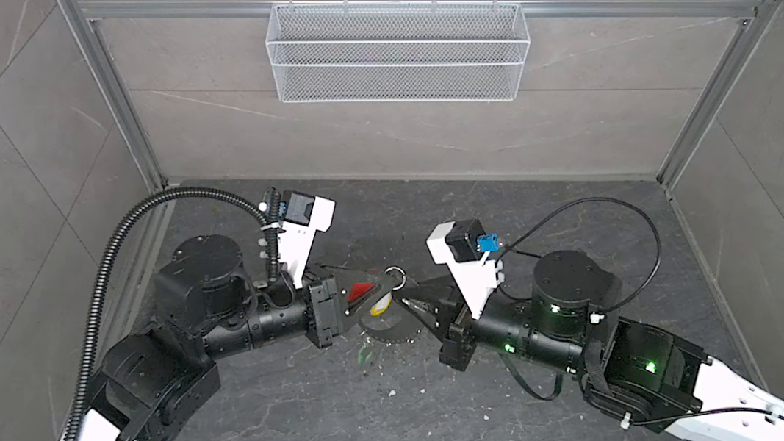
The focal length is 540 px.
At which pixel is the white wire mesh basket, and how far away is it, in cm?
(430, 59), 90.0 cm
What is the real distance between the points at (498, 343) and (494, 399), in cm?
43.4
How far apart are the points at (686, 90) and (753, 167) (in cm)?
20.5
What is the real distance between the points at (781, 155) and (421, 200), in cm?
66.8
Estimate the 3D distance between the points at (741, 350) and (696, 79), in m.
0.54
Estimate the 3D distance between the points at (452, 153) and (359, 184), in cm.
22.3
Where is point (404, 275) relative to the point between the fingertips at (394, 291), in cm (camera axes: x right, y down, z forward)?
1.1, -1.9, -2.2
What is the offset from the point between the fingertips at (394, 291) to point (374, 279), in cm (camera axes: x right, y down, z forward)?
-2.1, -1.7, -3.7
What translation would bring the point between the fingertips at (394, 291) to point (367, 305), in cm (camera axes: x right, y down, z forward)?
-2.8, 1.0, -3.9
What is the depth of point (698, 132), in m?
1.13
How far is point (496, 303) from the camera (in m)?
0.53
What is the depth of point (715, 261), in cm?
111.0
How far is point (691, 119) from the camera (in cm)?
113.0
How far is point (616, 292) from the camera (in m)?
0.43
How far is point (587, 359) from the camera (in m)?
0.46
